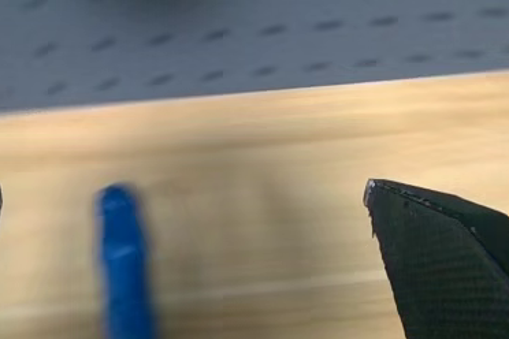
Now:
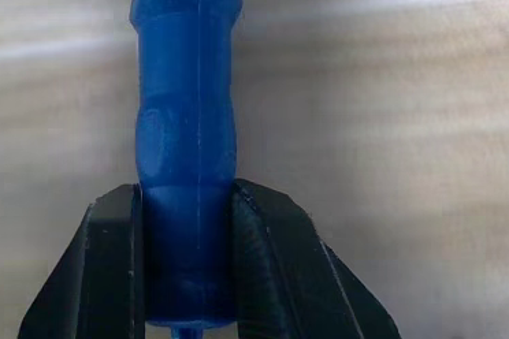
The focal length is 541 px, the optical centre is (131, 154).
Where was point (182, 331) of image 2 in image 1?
on the gripper
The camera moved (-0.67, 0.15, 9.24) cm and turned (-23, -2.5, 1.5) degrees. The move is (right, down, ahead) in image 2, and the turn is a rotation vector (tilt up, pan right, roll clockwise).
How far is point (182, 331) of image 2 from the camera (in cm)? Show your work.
Same point in image 1: it moves with the camera, so can't triangulate
Estimated depth: about 9.0 cm
